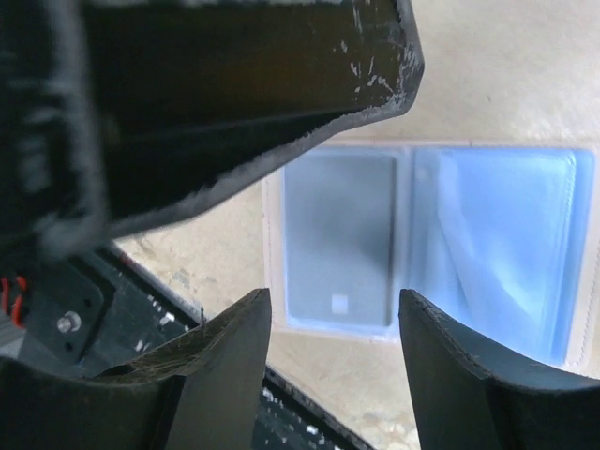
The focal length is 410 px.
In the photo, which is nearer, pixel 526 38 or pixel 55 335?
pixel 526 38

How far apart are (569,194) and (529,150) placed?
0.99 inches

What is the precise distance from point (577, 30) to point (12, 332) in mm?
389

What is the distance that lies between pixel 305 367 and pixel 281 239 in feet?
0.25

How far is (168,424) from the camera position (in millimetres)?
60

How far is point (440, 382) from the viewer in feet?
0.28

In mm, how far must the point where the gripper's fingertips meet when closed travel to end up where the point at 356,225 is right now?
64

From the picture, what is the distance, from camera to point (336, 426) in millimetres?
233

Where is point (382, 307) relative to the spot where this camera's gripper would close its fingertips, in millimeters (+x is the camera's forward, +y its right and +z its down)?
(59, 31, 14)

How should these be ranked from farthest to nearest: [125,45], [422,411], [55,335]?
[55,335] > [422,411] > [125,45]

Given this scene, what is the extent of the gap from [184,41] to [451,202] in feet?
0.50

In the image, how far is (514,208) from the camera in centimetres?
16.9

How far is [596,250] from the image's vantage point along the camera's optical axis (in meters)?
0.16

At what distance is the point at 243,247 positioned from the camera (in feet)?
0.76

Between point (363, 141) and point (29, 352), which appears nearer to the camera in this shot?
point (363, 141)

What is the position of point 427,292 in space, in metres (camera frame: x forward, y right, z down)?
(0.192, 0.062, 0.033)

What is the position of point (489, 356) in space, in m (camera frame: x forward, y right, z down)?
(0.080, 0.039, 0.027)

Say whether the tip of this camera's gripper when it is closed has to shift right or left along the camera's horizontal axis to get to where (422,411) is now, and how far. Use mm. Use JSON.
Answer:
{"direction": "right", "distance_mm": 20}

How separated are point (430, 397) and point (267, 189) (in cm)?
14.7

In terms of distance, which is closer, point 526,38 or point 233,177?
point 233,177

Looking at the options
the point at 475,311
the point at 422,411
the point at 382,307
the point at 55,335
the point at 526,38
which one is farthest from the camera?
the point at 55,335

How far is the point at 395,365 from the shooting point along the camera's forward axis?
0.21 meters

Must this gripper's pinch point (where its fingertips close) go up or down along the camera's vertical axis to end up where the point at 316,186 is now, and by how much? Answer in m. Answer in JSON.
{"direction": "up", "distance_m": 0.048}

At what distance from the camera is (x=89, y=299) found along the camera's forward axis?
0.893 ft

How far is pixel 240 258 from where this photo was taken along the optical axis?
0.23m

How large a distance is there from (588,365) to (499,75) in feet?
0.45

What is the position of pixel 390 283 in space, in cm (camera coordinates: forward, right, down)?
(20.1, 4.6, 2.9)
